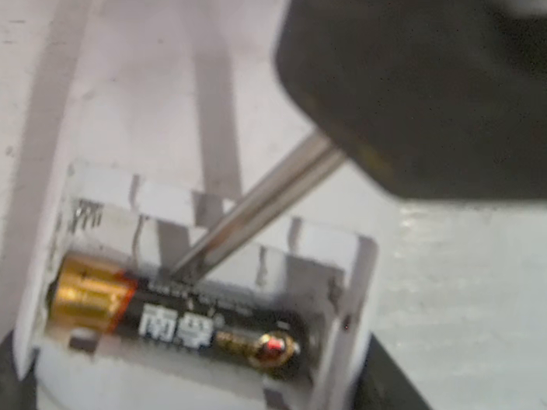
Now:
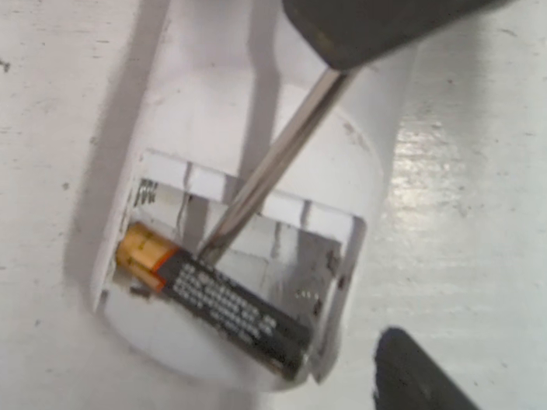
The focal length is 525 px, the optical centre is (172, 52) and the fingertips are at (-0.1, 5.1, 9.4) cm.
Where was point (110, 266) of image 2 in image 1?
[39, 316]
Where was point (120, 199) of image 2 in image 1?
[46, 229]
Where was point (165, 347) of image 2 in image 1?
out of view
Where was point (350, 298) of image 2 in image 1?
[358, 342]
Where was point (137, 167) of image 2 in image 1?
[67, 184]
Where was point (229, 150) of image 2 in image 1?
[186, 154]
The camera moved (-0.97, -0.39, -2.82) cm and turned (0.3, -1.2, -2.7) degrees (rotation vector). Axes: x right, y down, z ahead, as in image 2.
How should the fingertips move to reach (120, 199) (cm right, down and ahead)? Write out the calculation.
Match in image 1: (46, 229)
Lens distortion: small
Without the rotation = (46, 229) rotated by (-0.3, 1.2, 2.7) degrees = (49, 225)
Shift in x = 49 − 120 = -71 px
Pixels from centre = 49 − 172 = -123 px
Depth = (focal length × move right − pixels from centre × move ahead) ÷ shift = (525 × (-0.97) − (-123) × (-2.82)) ÷ (-71) = (-509.25 − 346.86) ÷ (-71) = -856.11 ÷ (-71) = 12.1 cm
Right of the camera ≈ -1.2 cm
Down from the camera ≈ 3.2 cm
Offset = (right, down, depth) − fingertips = (-1.2, 3.2, 12.1) − (-0.1, 5.1, 9.4) = (-1.1, -1.9, 2.7) cm
If I closed now, would that point be between the fingertips? no
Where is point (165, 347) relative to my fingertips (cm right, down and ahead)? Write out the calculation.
Match in image 1: out of view, so can't triangulate
Estimated depth ≈ 11.3 cm
Right of the camera ≈ -0.2 cm
Down from the camera ≈ 5.9 cm
Offset = (right, down, depth) − fingertips = (-0.2, 5.9, 11.3) − (-0.1, 5.1, 9.4) = (-0.1, 0.8, 1.9) cm
If I closed now, would that point be between the fingertips? maybe
